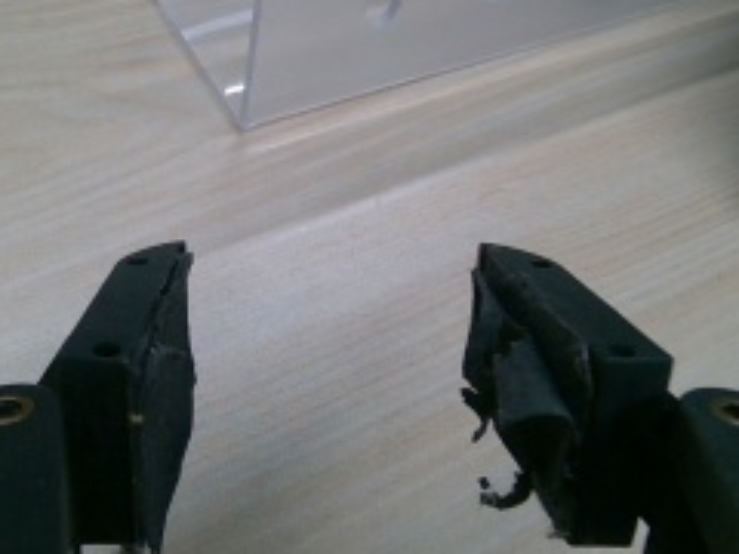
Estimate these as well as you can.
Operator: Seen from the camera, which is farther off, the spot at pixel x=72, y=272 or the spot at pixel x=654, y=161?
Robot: spot at pixel x=654, y=161
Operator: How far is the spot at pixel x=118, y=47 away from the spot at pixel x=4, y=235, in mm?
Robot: 73
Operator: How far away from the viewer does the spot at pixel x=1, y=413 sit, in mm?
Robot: 64
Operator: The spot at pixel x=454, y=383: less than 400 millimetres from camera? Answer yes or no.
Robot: yes
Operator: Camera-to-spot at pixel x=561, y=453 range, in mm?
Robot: 82
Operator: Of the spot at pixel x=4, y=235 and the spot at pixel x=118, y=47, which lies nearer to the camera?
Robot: spot at pixel x=4, y=235
